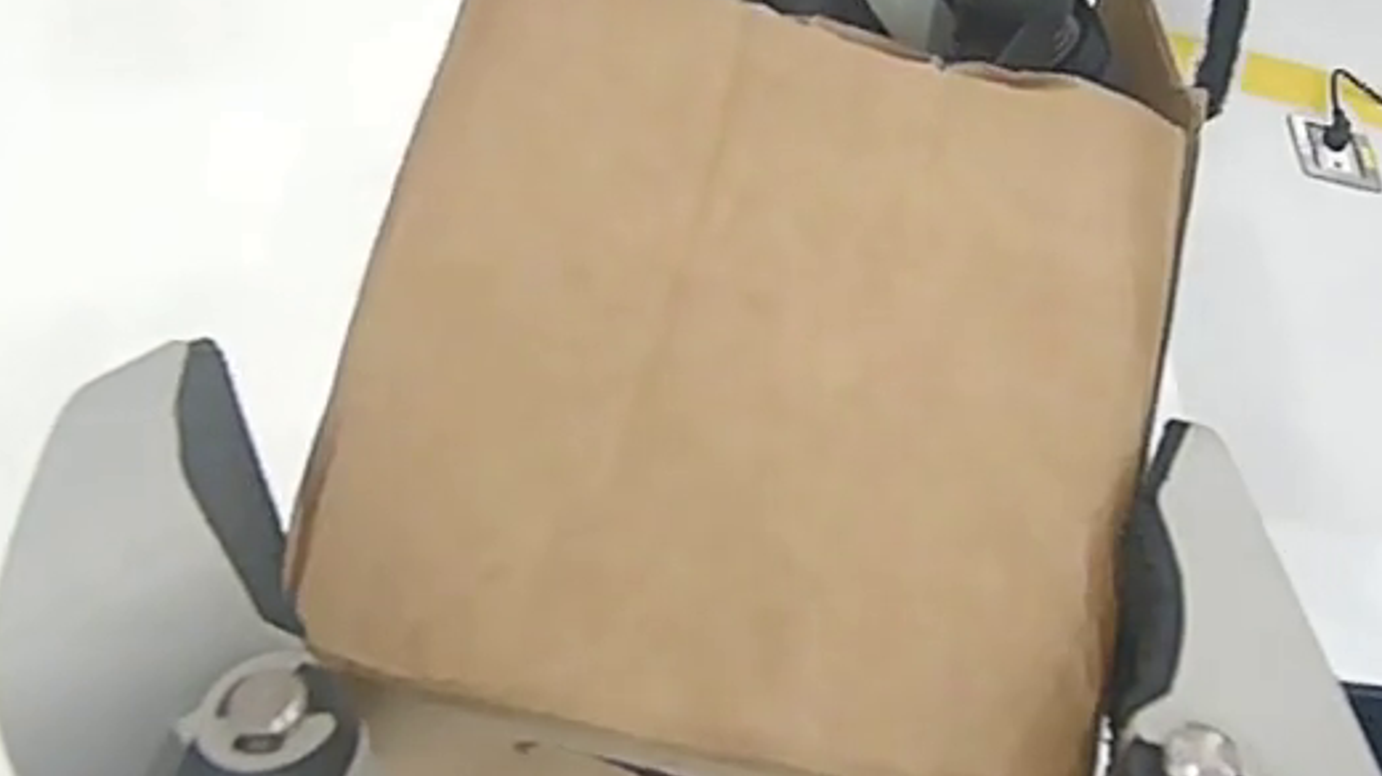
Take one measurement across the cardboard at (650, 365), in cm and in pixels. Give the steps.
True size ≈ 7.4 cm
Edge pixels: (360, 304), (1138, 469)
Size in the image = √((1138 - 360)² + (469 - 304)²) = 795 px
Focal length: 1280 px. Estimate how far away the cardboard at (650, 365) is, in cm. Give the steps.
Depth = focal length · true size / size in the image = 1280 · 7.4 / 795 = 11.9 cm
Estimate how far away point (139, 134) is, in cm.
46.0
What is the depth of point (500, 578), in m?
0.104
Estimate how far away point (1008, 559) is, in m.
0.113
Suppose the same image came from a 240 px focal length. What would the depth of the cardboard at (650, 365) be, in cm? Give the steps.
Depth = focal length · true size / size in the image = 240 · 7.4 / 795 = 2.2 cm
